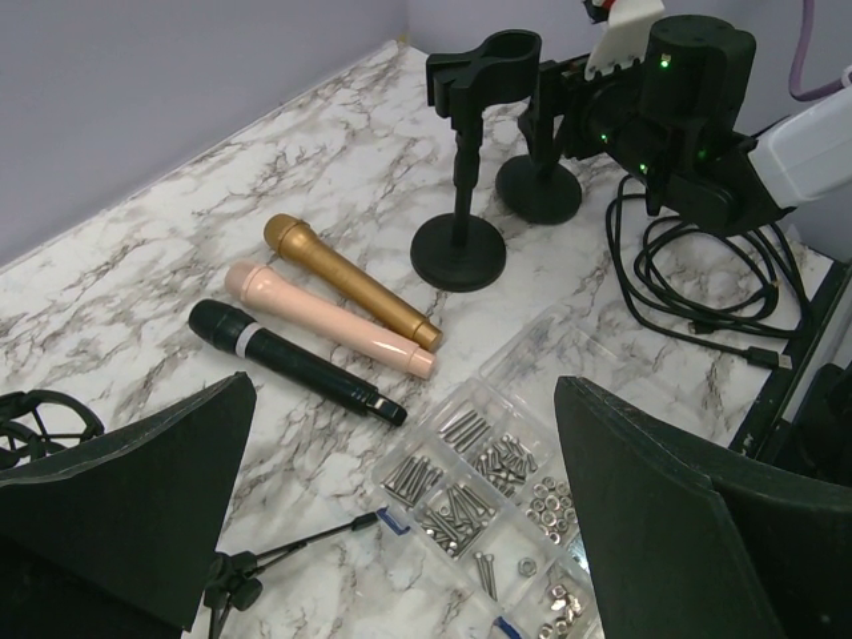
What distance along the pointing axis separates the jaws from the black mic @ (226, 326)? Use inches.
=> 9.4 in from the fingertips.
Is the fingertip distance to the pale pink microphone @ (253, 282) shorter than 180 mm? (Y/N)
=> N
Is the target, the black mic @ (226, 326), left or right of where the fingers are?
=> From what I can see, left.
